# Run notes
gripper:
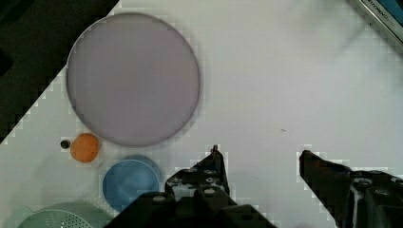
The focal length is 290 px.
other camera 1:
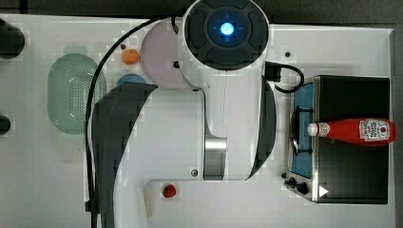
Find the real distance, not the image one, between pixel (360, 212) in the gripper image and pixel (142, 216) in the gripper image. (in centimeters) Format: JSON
{"estimate_cm": 8.5}
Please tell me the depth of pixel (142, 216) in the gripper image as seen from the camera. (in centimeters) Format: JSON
{"estimate_cm": 9.3}
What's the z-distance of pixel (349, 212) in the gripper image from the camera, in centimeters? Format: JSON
{"estimate_cm": 12.3}
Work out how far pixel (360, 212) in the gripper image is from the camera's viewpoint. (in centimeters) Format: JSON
{"estimate_cm": 11.7}
